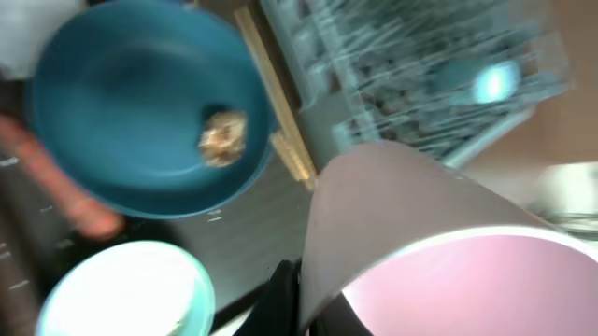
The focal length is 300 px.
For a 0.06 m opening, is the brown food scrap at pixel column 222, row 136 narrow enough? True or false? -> True
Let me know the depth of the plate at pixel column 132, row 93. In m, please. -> 0.297 m or so.
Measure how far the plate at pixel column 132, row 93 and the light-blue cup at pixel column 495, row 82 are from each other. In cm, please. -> I get 46.0 cm.
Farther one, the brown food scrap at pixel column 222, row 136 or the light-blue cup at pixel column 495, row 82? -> Farther: the light-blue cup
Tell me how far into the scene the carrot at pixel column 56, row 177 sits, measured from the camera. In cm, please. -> The carrot at pixel column 56, row 177 sits about 24.6 cm away.
